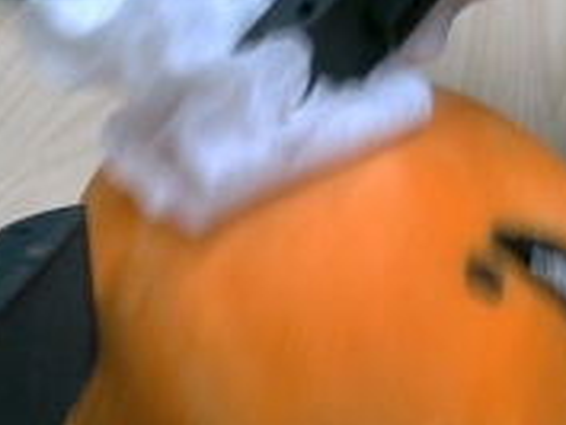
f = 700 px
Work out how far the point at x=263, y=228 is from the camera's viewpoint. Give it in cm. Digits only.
10.3
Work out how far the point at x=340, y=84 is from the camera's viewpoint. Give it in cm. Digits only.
10.9
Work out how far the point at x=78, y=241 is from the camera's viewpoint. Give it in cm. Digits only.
8.8
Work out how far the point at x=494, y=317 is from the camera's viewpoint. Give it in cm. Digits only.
10.0
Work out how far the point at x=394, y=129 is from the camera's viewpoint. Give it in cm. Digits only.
11.2
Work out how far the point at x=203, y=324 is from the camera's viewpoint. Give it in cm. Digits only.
9.8
